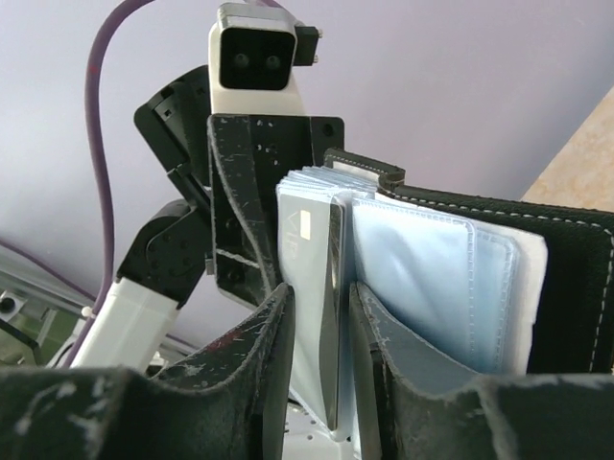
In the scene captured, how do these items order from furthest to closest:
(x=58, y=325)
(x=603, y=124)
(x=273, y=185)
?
1. (x=58, y=325)
2. (x=603, y=124)
3. (x=273, y=185)

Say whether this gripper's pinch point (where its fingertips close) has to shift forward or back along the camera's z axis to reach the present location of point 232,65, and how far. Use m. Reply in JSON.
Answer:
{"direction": "forward", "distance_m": 0.089}

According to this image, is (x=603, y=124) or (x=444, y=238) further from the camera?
(x=603, y=124)

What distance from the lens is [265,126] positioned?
0.782 feet

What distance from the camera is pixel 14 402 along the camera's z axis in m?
0.033

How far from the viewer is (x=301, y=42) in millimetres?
238

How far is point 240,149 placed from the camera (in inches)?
8.92

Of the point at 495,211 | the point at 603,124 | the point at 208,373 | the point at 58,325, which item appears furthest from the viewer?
the point at 58,325

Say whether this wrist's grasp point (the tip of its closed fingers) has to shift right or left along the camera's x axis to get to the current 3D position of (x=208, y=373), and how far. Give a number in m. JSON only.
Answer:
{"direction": "left", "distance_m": 0.023}

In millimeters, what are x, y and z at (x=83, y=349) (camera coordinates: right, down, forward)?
(-181, 97, 347)

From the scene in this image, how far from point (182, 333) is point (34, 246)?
0.275m

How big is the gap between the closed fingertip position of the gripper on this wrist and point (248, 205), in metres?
0.080

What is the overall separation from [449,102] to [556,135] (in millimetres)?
175

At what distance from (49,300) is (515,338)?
2.531ft

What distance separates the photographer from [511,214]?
3.76 inches

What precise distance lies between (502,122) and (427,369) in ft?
2.027

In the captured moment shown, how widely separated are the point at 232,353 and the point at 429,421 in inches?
1.94

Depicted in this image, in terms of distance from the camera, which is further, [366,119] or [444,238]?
[366,119]

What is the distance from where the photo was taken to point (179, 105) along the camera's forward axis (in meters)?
0.300

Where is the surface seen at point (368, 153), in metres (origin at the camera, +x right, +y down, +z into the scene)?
(0.095, -0.115, 0.625)

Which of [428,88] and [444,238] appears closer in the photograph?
[444,238]

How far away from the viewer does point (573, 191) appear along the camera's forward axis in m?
0.503

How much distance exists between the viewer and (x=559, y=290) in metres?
0.088

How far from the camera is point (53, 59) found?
565 millimetres

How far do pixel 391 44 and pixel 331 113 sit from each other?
0.407ft

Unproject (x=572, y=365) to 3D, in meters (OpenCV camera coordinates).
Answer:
(0.058, 0.030, 0.087)

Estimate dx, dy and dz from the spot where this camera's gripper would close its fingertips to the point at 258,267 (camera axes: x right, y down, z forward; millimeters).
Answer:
(-30, -2, 64)
